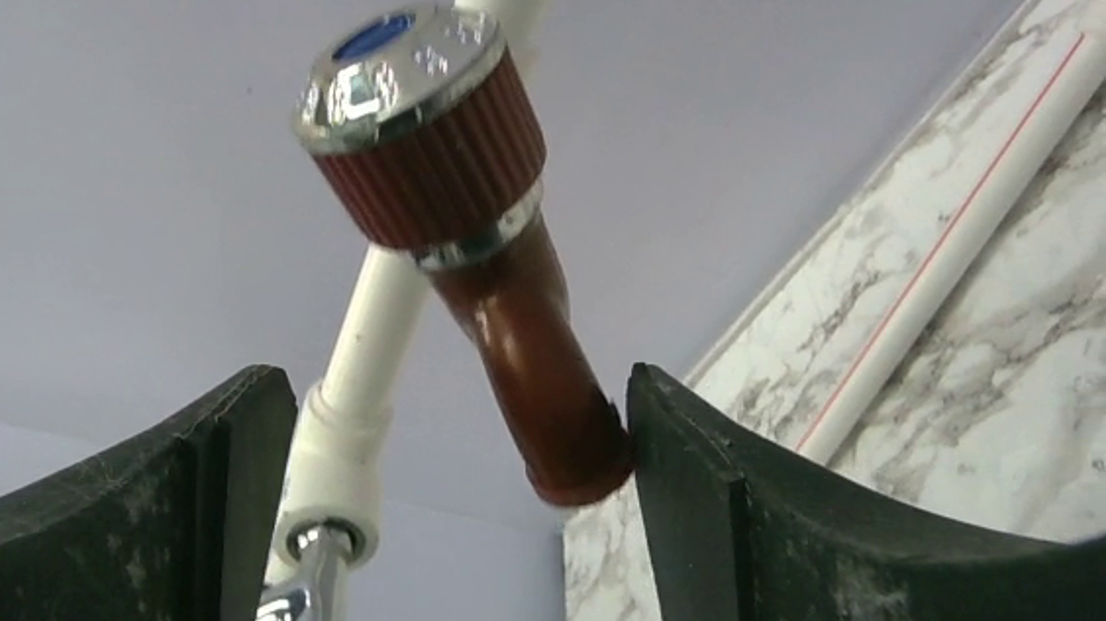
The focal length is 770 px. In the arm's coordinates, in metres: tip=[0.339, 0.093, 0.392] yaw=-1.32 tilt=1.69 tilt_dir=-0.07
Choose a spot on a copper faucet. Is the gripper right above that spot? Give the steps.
Copper faucet: at (499, 304)
Spot straight below the gripper: right of the image
Gap right in the image ≈ 0.030 m (as if seen from straight overhead; perspective puts the point's pixel left of the landing spot)
Gap up in the image ≈ -0.018 m
Image right, in the arm's axes = (cos(yaw), sin(yaw)) = (cos(-1.32), sin(-1.32)) = (0.248, -0.969)
Image up, in the arm's axes = (-sin(yaw), cos(yaw)) = (0.969, 0.248)
Move = gap right × image right + gap up × image up = 0.030 × (0.248, -0.969) + (-0.018) × (0.969, 0.248) = (-0.010, -0.034) m
Target = tip + move = (0.339, 0.093) + (-0.010, -0.034) = (0.329, 0.059) m
Distance to move = √((-0.010)² + (-0.034)²) = 0.035 m
Lined up (within 0.02 m)? 0.035 ≥ 0.02, so no
